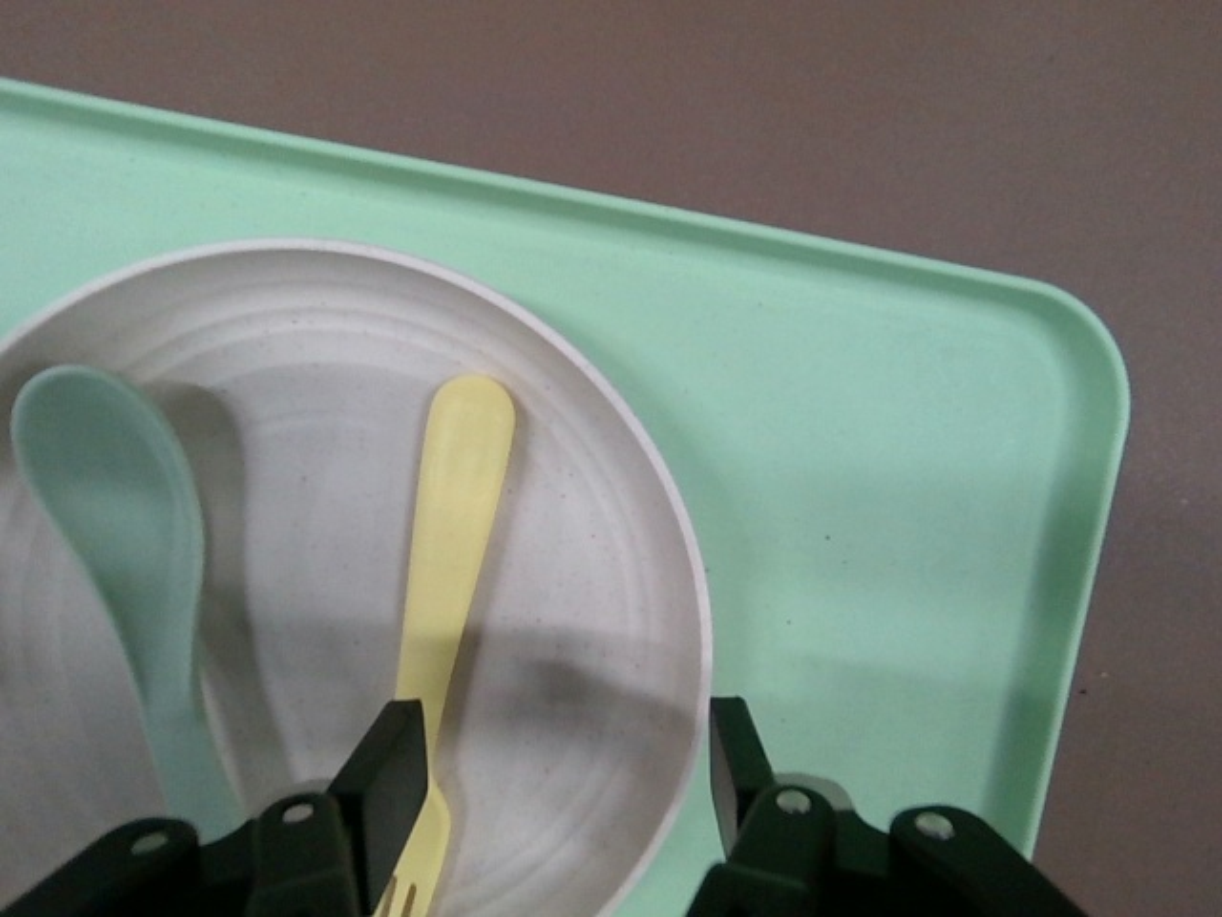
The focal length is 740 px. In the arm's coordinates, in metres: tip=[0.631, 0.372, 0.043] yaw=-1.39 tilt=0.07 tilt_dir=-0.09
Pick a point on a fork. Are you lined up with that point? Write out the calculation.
Fork: at (449, 572)
Spot straight below the gripper: (572, 677)
Offset right in the image: about -0.030 m
Offset up in the image: about 0.031 m
Image right, in the arm's axes = (cos(yaw), sin(yaw)) = (cos(-1.39), sin(-1.39)) = (0.180, -0.984)
Image up, in the arm's axes = (-sin(yaw), cos(yaw)) = (0.984, 0.180)
Move = offset right * image right + offset up * image up = -0.030 * (0.180, -0.984) + 0.031 * (0.984, 0.180) = (0.025, 0.035) m
Target = tip + move = (0.631, 0.372) + (0.025, 0.035) = (0.656, 0.407) m
Distance to move = sqrt(0.025^2 + 0.035^2) = 0.043 m
Lined up (within 0.02 m)? 0.043 >= 0.02, so no
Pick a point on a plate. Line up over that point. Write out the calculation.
Plate: at (594, 631)
Spot straight below the gripper: (572, 677)
Offset right in the image: about 0.006 m
Offset up in the image: about 0.012 m
Image right, in the arm's axes = (cos(yaw), sin(yaw)) = (cos(-1.39), sin(-1.39)) = (0.180, -0.984)
Image up, in the arm's axes = (-sin(yaw), cos(yaw)) = (0.984, 0.180)
Move = offset right * image right + offset up * image up = 0.006 * (0.180, -0.984) + 0.012 * (0.984, 0.180) = (0.013, -0.004) m
Target = tip + move = (0.631, 0.372) + (0.013, -0.004) = (0.644, 0.368) m
Distance to move = sqrt(0.013^2 + (-0.004)^2) = 0.014 m
Lined up already (within 0.02 m)? 0.014 < 0.02, so yes
